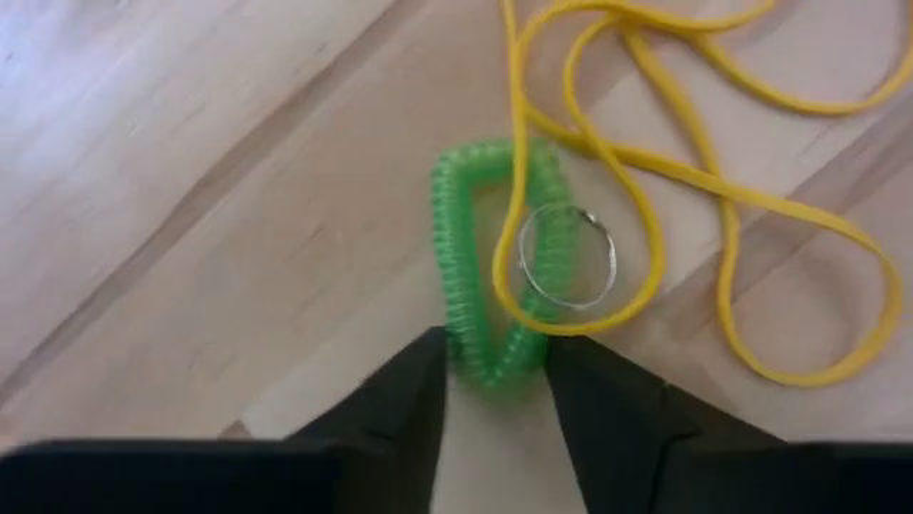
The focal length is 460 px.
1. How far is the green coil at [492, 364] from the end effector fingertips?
About 8 mm
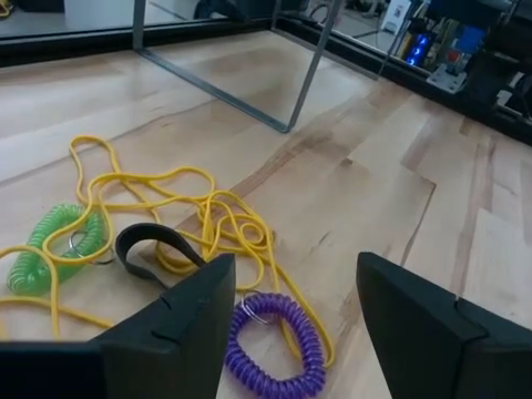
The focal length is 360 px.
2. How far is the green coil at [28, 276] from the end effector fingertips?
About 130 mm
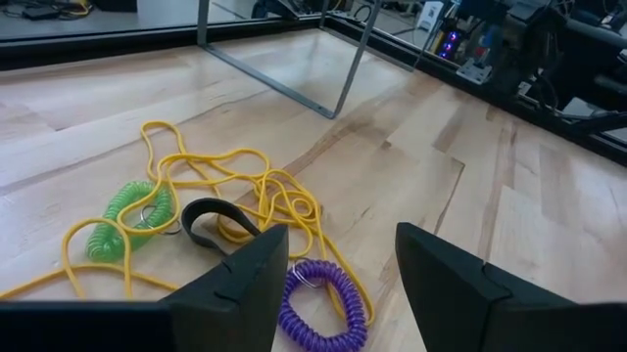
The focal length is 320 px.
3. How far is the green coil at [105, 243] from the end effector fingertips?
About 130 mm
